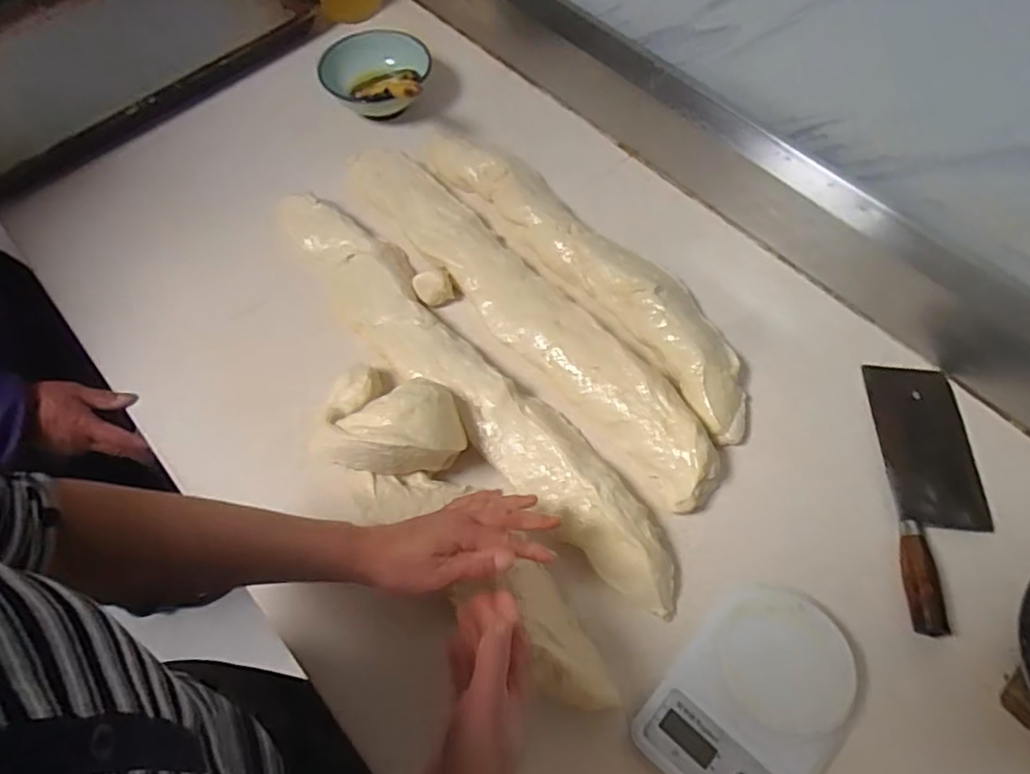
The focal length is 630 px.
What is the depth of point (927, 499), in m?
0.648
